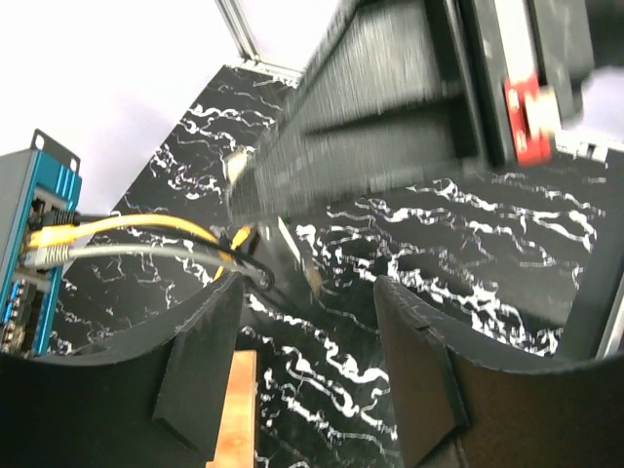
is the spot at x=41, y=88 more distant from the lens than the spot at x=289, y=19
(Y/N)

N.

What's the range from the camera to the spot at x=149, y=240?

Approx. 631 millimeters.

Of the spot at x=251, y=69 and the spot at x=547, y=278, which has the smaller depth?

The spot at x=547, y=278.

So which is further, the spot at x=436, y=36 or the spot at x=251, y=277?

The spot at x=251, y=277.

